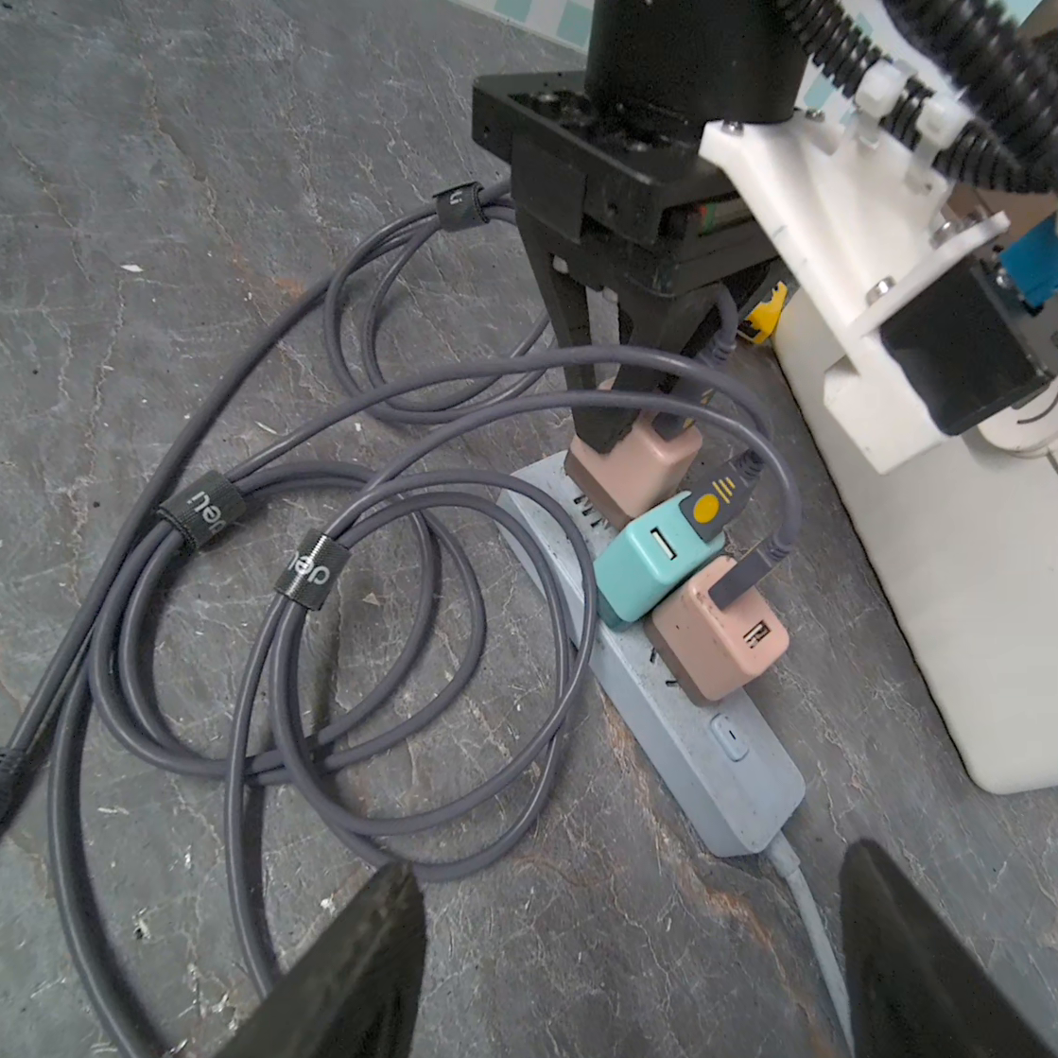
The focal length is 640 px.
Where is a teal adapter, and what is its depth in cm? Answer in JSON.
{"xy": [644, 565], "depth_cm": 22.6}
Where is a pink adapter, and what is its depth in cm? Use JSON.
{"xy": [717, 634], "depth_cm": 22.6}
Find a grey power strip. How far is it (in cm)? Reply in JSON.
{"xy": [698, 748], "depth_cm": 25.1}
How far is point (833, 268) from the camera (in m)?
0.15
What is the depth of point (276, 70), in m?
0.36
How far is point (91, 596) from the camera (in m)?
0.20
